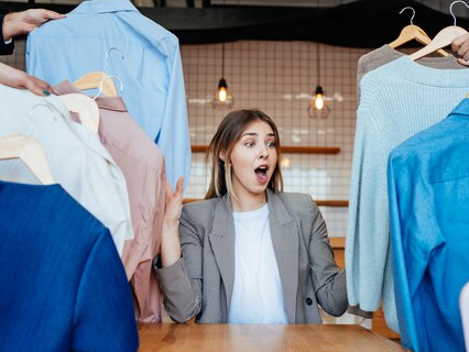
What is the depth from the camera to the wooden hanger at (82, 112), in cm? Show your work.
Edges: (60, 95), (96, 133)
Actual size across the view ≈ 16.6 cm
Size in pixels = √((96 - 60)² + (133 - 95)²) = 52 px
Focal length ≈ 540 px
Depth = focal length · actual size / size in pixels = 540 · 16.6 / 52 = 172.4 cm
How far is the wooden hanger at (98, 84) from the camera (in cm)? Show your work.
Edges: (72, 83), (117, 93)
Actual size across the view ≈ 16.6 cm
Size in pixels = √((117 - 72)² + (93 - 83)²) = 46 px
Depth = focal length · actual size / size in pixels = 540 · 16.6 / 46 = 194.9 cm
